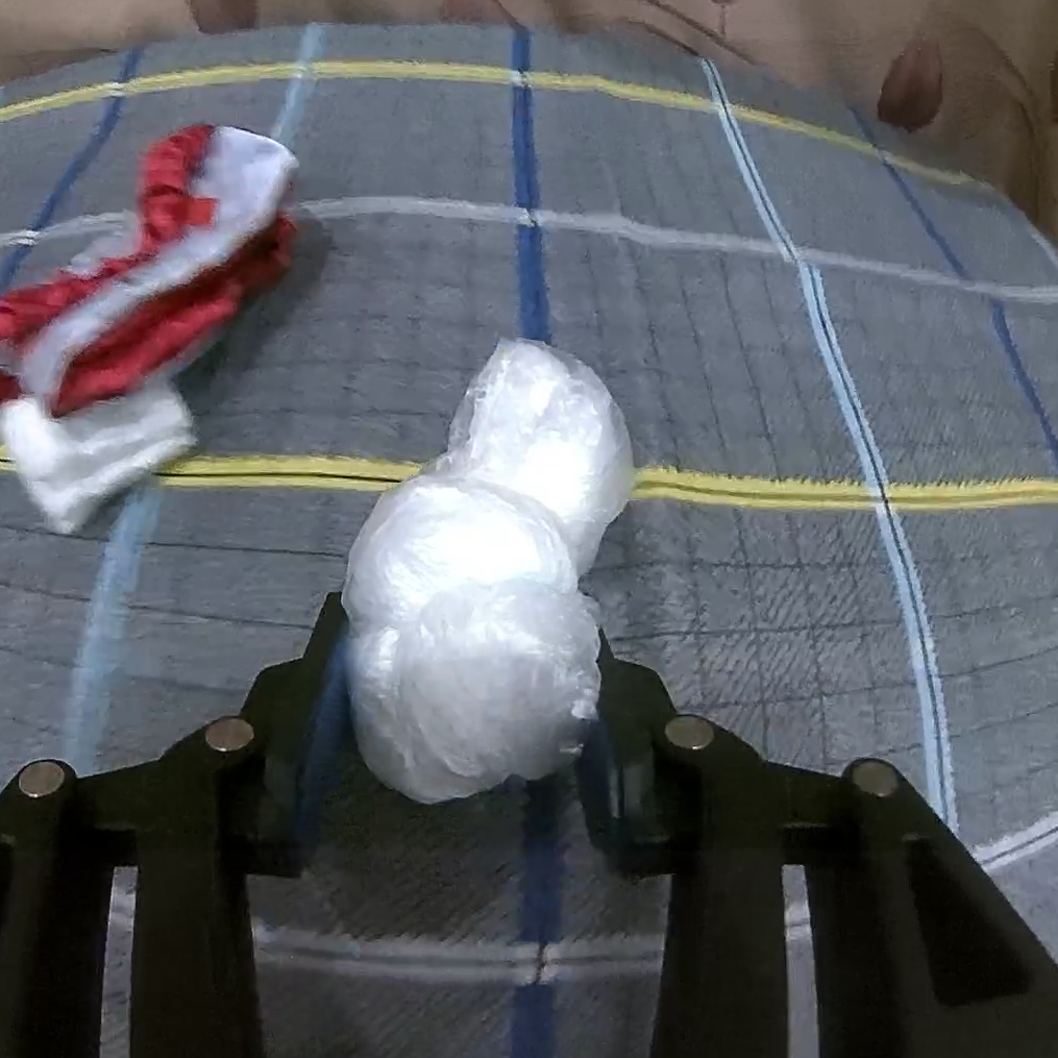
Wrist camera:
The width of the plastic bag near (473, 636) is 4 centimetres.
